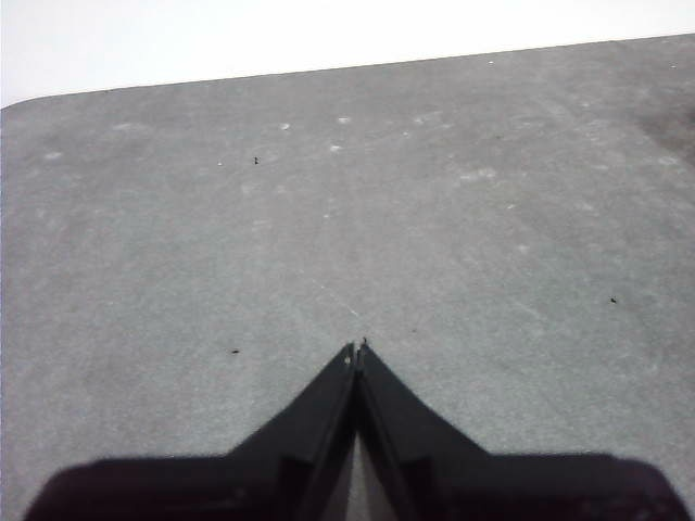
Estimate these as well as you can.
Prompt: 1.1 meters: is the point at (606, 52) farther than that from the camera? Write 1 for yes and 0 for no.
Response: 0

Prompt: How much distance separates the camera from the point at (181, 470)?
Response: 0.056 meters

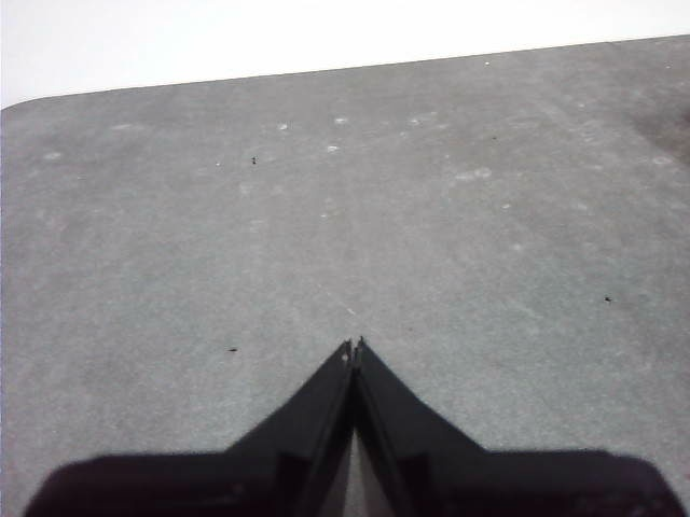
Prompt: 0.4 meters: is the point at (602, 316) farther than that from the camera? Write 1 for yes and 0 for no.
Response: 0

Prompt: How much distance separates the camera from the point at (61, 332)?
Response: 0.291 meters

